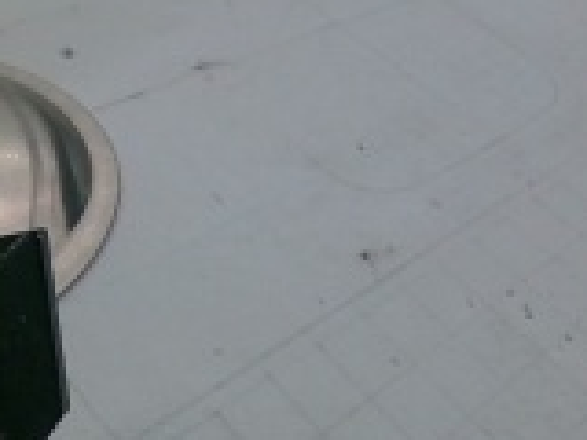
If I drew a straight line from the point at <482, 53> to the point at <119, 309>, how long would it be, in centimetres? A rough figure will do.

I get 23 centimetres.

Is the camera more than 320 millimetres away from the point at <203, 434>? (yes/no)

No.

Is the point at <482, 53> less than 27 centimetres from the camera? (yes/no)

No.

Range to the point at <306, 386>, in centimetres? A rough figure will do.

Approximately 24 centimetres.

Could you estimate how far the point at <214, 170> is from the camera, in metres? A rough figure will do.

It's roughly 0.30 metres from the lens.

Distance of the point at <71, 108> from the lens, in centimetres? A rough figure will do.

I'd say 31 centimetres.

